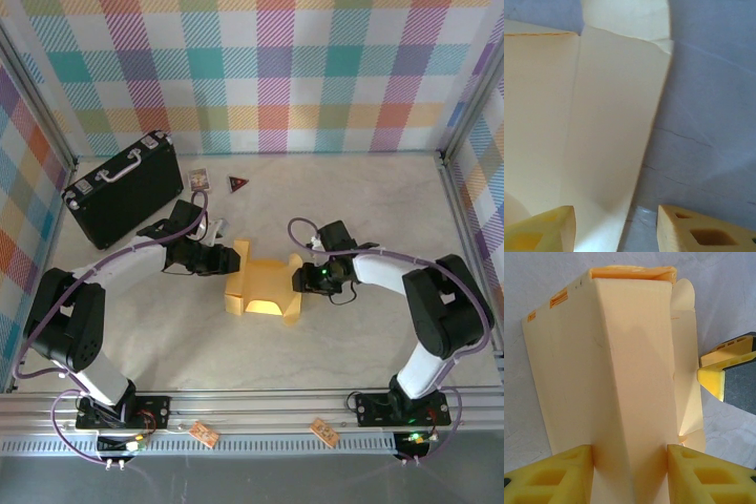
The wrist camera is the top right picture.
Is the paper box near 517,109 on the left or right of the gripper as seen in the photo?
left
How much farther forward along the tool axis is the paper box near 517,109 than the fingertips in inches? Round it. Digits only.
2
